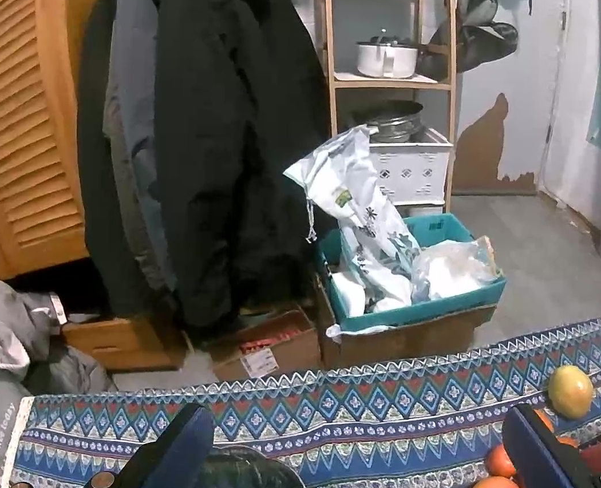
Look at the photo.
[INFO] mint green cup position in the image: no mint green cup in this image
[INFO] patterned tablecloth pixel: (359, 422)
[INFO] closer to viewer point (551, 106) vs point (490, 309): point (490, 309)
